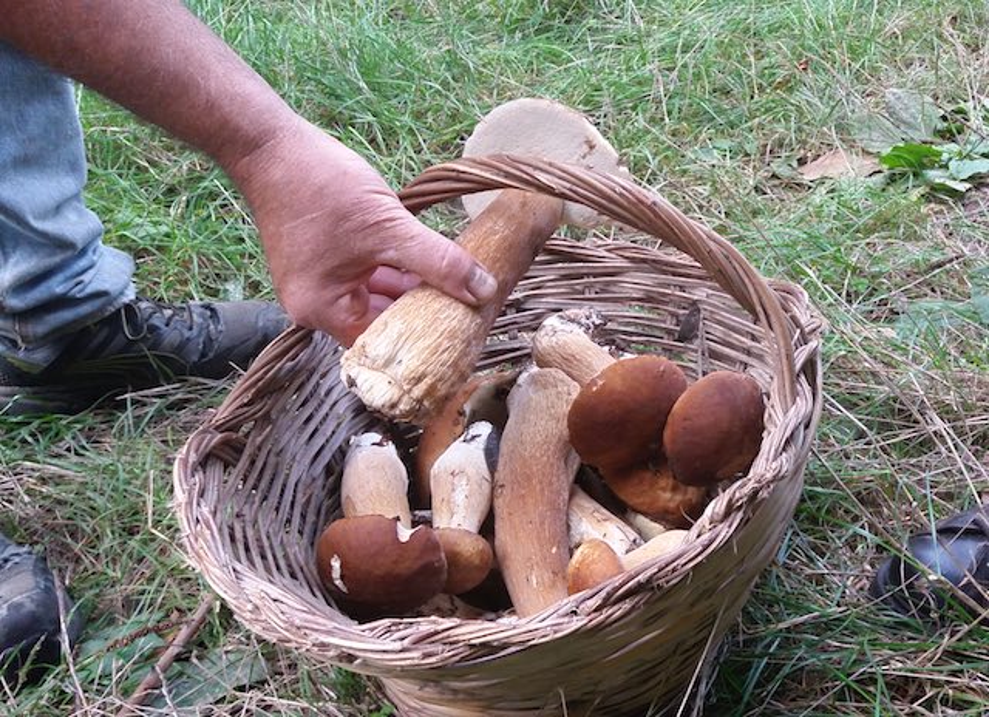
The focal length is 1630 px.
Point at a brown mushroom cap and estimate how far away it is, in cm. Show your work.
Pixel: (379, 564)
Edges: (316, 555), (445, 575)
Size in the image = √((445 − 316)² + (575 − 555)²) = 131 px
Physical size ≈ 8.0 cm
Distance from the camera = focal length × physical size ÷ size in the image = 1630 × 8.0 ÷ 131 = 99.5 cm
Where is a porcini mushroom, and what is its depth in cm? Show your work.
Pixel: (498, 243)
Edges: (380, 410), (572, 110)
Size in the image = √((572 − 380)² + (410 − 110)²) = 356 px
Physical size ≈ 22.7 cm
Distance from the camera = focal length × physical size ÷ size in the image = 1630 × 22.7 ÷ 356 = 103.9 cm
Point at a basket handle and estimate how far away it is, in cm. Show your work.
Pixel: (628, 214)
Edges: (430, 167), (788, 325)
Size in the image = √((788 − 430)² + (325 − 167)²) = 391 px
Physical size ≈ 24.6 cm
Distance from the camera = focal length × physical size ÷ size in the image = 1630 × 24.6 ÷ 391 = 102.6 cm
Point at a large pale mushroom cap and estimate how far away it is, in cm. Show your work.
Pixel: (543, 144)
Edges: (475, 129), (626, 170)
Size in the image = √((626 − 475)² + (170 − 129)²) = 156 px
Physical size ≈ 11.0 cm
Distance from the camera = focal length × physical size ÷ size in the image = 1630 × 11.0 ÷ 156 = 114.9 cm
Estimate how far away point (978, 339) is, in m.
1.31
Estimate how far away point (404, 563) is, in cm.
97.6
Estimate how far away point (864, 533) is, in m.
1.11
